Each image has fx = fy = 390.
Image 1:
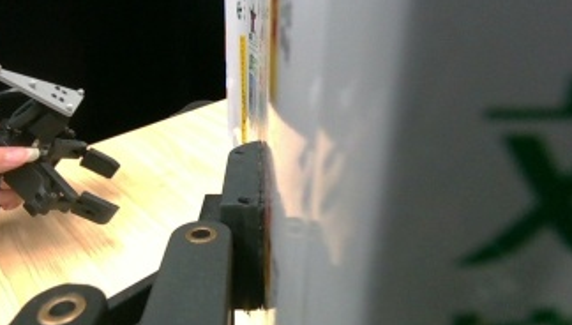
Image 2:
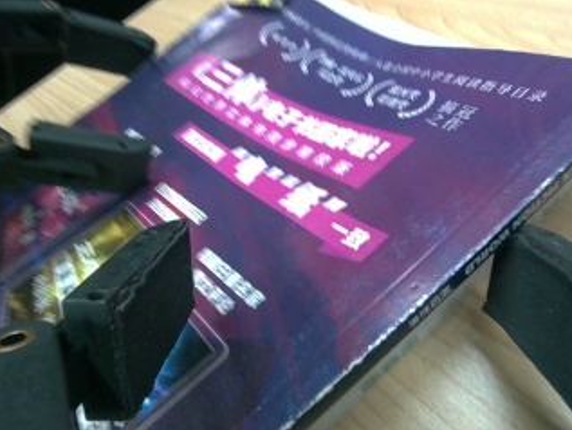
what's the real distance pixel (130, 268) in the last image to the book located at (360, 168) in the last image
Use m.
0.06 m
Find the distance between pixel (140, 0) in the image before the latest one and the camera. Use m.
1.42 m
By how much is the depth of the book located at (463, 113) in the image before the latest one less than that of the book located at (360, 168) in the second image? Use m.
0.07 m
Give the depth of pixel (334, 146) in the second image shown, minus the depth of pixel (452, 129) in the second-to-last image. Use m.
0.08 m
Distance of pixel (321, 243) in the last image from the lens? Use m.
0.10 m
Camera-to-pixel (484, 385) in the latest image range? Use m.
0.10 m
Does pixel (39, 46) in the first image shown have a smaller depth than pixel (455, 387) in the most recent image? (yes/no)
No
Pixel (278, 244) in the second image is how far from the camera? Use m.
0.12 m
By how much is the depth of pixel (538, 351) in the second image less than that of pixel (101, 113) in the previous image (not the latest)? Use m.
1.43 m
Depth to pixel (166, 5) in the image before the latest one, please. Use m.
1.51 m
